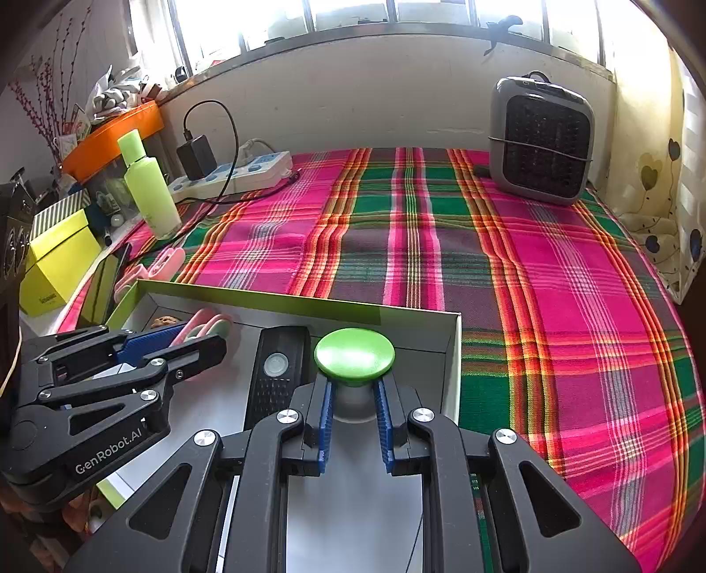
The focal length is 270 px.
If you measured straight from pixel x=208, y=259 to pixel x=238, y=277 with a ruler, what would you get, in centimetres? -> 5.4
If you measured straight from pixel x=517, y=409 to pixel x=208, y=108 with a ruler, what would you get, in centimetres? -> 65.5
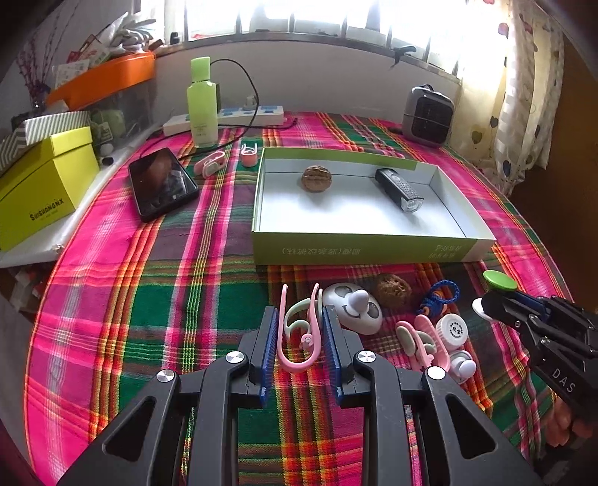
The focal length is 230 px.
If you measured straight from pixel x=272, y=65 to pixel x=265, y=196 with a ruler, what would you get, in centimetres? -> 47.7
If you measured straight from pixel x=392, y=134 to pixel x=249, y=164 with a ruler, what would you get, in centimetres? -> 35.9
